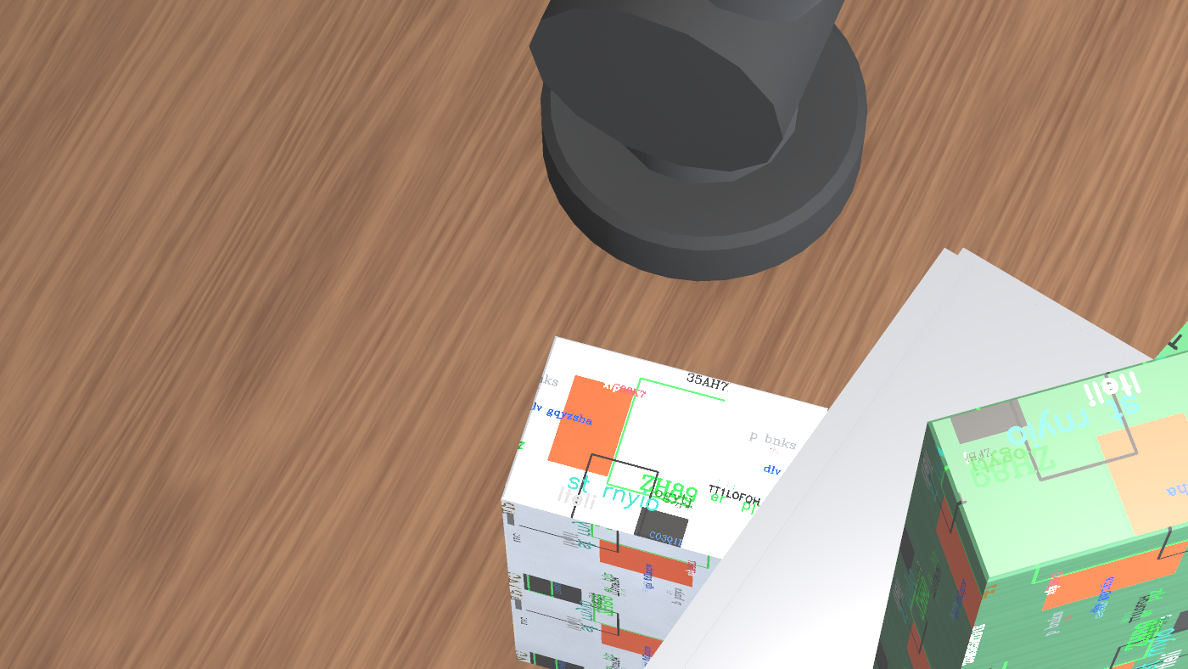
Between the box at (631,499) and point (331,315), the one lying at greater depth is point (331,315).
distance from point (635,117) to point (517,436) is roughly 14.1 centimetres
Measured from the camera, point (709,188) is 120.4 centimetres away.
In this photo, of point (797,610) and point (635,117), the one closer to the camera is point (797,610).
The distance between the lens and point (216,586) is 117.3 centimetres.
